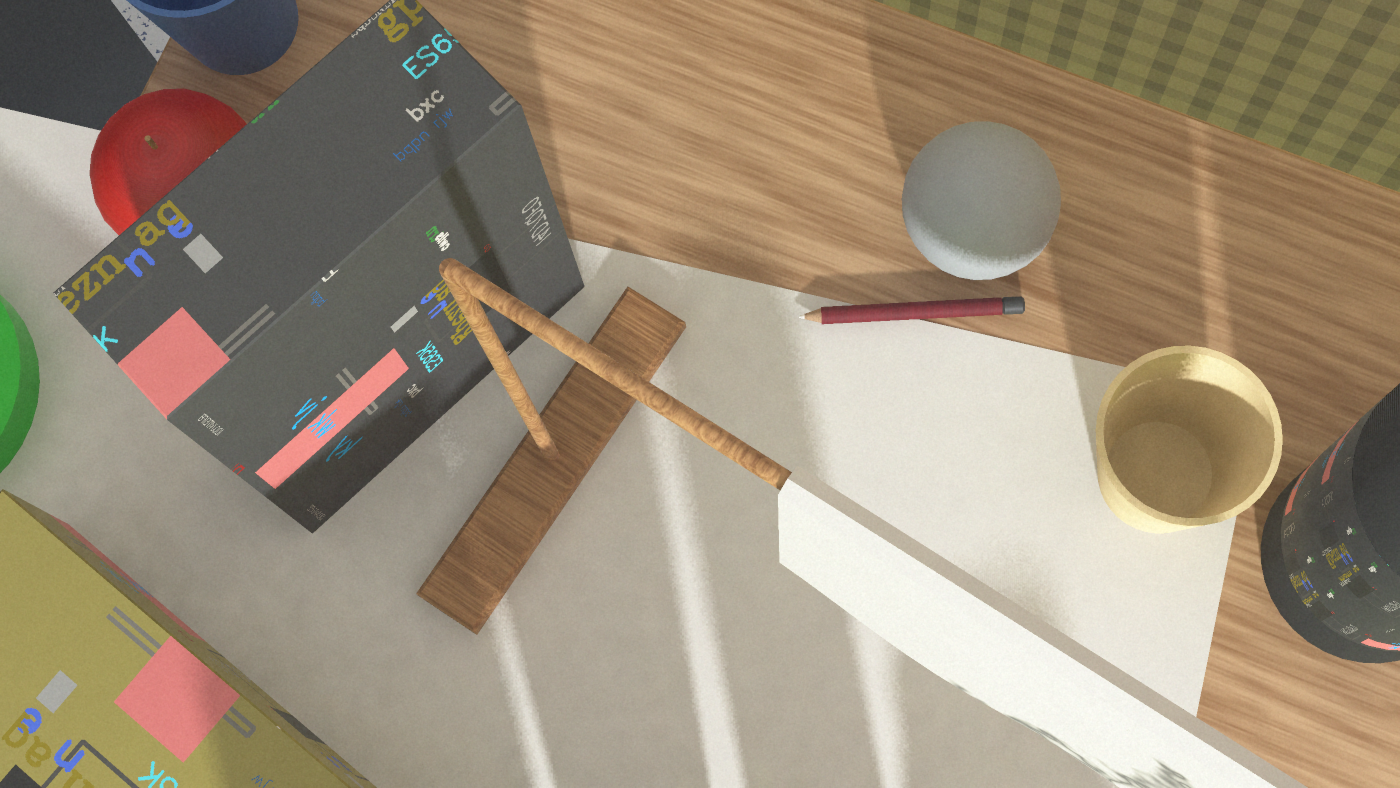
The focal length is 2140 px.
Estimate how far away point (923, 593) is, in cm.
62.1
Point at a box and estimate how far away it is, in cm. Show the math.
Location: (334, 265)
Edges: (172, 422), (521, 107)
Size in the image = sqrt((521 - 172)^2 + (422 - 107)^2) = 470 px
Actual size ≈ 15.8 cm
Distance = focal length * actual size / size in the image = 2140 * 15.8 / 470 = 71.9 cm
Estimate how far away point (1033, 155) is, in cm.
88.1
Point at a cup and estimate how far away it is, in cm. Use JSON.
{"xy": [1185, 440], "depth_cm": 90.4}
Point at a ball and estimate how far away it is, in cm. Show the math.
Location: (981, 200)
Edges: (902, 200), (1060, 200)
Size in the image = 1060 - 902 = 158 px
Actual size ≈ 6.5 cm
Distance = focal length * actual size / size in the image = 2140 * 6.5 / 158 = 88.0 cm
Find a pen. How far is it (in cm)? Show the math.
Location: (917, 310)
Edges: (799, 316), (1024, 304)
Size in the image = sqrt((1024 - 799)^2 + (316 - 304)^2) = 225 px
Actual size ≈ 9.7 cm
Distance = focal length * actual size / size in the image = 2140 * 9.7 / 225 = 92.3 cm
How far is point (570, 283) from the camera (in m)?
0.918
